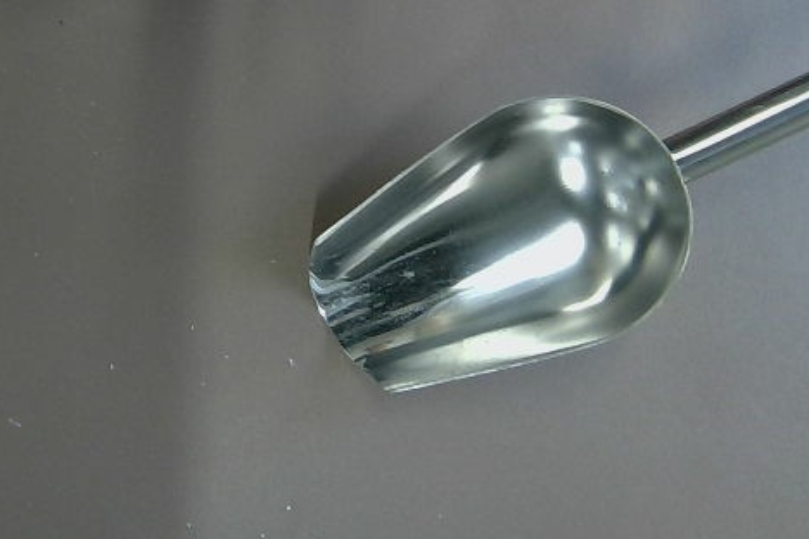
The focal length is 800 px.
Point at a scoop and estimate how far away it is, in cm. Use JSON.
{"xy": [498, 242], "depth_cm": 31.2}
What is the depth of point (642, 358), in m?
0.342
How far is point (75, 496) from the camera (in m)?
0.337
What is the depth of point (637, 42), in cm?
33.6
